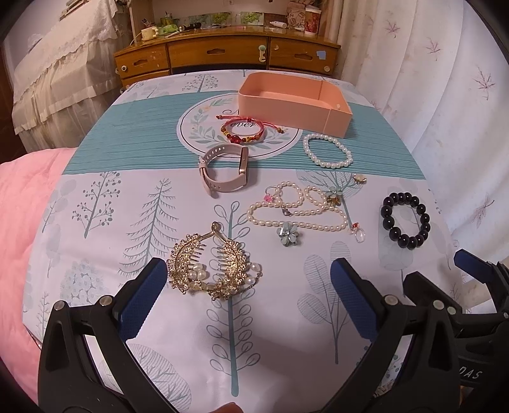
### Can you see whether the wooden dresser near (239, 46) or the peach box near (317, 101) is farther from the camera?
the wooden dresser

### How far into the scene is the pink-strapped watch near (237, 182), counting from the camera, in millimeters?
approx. 208mm

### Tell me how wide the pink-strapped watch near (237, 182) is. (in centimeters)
approx. 5.3cm

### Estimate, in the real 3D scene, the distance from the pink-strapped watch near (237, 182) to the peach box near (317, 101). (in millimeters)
approx. 280mm

